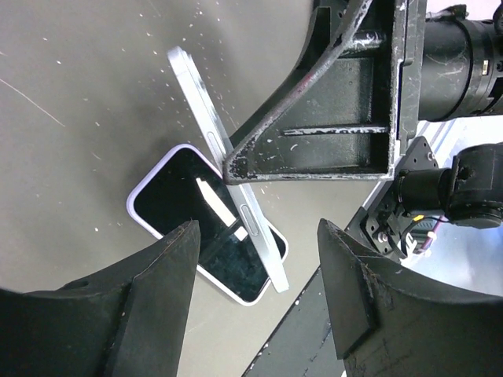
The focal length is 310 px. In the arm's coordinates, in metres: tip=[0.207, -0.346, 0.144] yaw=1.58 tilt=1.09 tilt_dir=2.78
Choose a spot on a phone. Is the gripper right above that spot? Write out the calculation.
Phone: pixel (184, 188)
Where the gripper would land: (171, 225)
Offset right in the picture: about 0.006 m
Offset up in the picture: about 0.029 m
Picture right, in the arm's axes = (cos(yaw), sin(yaw)) = (cos(1.58), sin(1.58)) = (-0.009, 1.000)
Picture up, in the arm's axes = (-sin(yaw), cos(yaw)) = (-1.000, -0.009)
Move = offset right * picture right + offset up * picture up = 0.006 * (-0.009, 1.000) + 0.029 * (-1.000, -0.009) = (-0.029, 0.006) m
Goal = tip + move = (0.207, -0.346) + (-0.029, 0.006) = (0.178, -0.340) m
Length of the move = sqrt((-0.029)^2 + 0.006^2) = 0.030 m
Lined up (within 0.02 m)? 0.030 >= 0.02, so no
